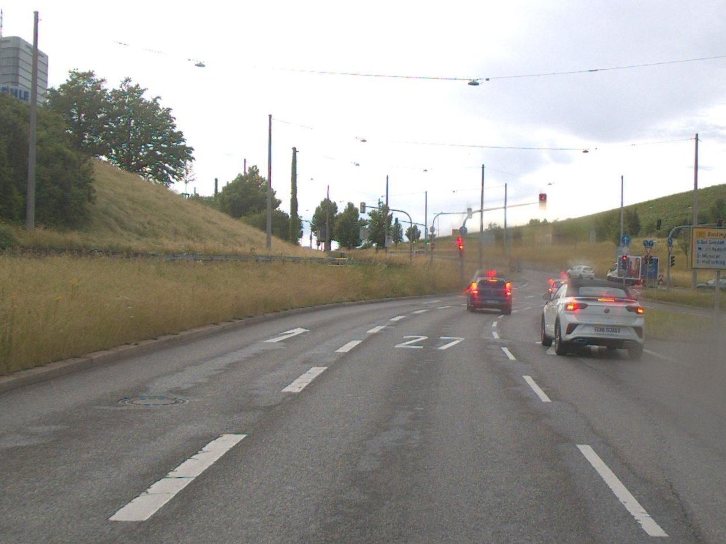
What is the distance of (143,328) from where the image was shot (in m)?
17.4

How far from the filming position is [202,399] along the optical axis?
1141cm

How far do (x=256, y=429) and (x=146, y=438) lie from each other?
1.07 metres

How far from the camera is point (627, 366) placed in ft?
55.6

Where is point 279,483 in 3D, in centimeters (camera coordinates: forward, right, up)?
(692, -61, -148)

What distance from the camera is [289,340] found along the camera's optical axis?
67.1 feet

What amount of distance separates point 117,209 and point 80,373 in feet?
169

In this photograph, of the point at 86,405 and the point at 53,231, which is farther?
the point at 53,231

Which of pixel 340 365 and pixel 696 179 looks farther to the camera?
pixel 696 179

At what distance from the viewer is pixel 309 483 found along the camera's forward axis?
696 cm

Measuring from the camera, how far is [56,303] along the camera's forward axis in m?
14.5

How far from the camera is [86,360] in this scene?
14043mm

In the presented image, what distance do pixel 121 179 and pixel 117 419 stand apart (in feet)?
228

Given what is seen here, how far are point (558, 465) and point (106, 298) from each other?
11.6m

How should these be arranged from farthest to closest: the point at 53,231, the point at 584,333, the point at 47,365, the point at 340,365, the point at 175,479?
the point at 53,231 → the point at 584,333 → the point at 340,365 → the point at 47,365 → the point at 175,479

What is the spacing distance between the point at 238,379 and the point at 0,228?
3195 cm

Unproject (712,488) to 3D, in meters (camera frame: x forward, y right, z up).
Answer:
(6.88, 2.65, -1.57)

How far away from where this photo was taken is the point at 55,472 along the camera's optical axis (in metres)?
7.24

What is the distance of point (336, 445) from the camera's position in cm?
851

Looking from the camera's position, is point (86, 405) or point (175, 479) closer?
point (175, 479)

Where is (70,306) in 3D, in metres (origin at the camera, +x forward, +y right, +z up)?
(14.05, -4.26, -0.48)

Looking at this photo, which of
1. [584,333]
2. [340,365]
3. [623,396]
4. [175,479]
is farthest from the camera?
[584,333]

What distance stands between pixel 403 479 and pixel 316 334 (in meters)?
15.7
